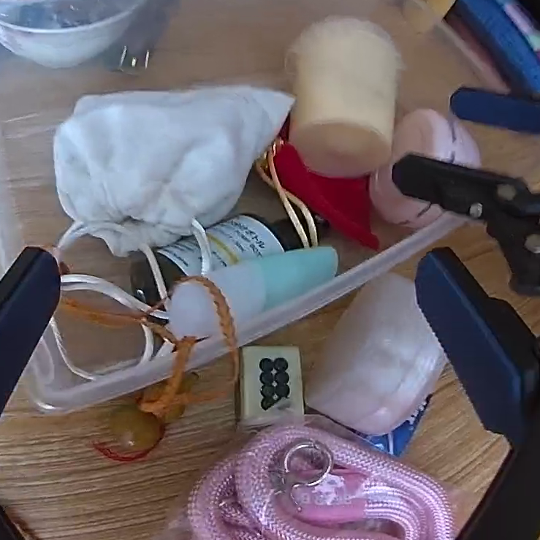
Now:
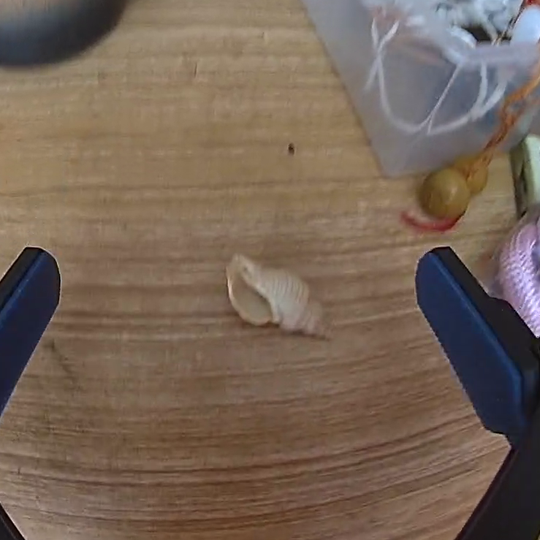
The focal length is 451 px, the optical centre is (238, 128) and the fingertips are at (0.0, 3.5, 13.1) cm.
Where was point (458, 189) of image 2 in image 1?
[136, 433]
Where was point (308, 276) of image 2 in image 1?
[11, 498]
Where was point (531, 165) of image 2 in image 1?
[244, 383]
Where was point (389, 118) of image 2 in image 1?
[57, 367]
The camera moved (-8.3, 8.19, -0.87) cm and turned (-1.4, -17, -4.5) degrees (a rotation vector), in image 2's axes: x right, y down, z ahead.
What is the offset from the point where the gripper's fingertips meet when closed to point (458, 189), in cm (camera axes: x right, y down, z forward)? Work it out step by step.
Match in image 1: (136, 433)
Lens distortion: too large to triangulate
Estimated depth ≈ 14.8 cm
Right of the camera ≈ 8.0 cm
Down from the camera ≈ 2.2 cm
From the fingertips = (right, down, depth) - fingertips = (8.0, 2.2, 14.8) - (0.0, 3.5, 13.1) = (8.0, -1.3, 1.7) cm
Between the fingers? no
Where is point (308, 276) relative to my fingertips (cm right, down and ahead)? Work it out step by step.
Match in image 1: (11, 498)
Lens distortion: too large to triangulate
Estimated depth ≈ 14.3 cm
Right of the camera ≈ 2.3 cm
Down from the camera ≈ 4.9 cm
From the fingertips = (right, down, depth) - fingertips = (2.3, 4.9, 14.3) - (0.0, 3.5, 13.1) = (2.3, 1.4, 1.2) cm
Between the fingers? maybe
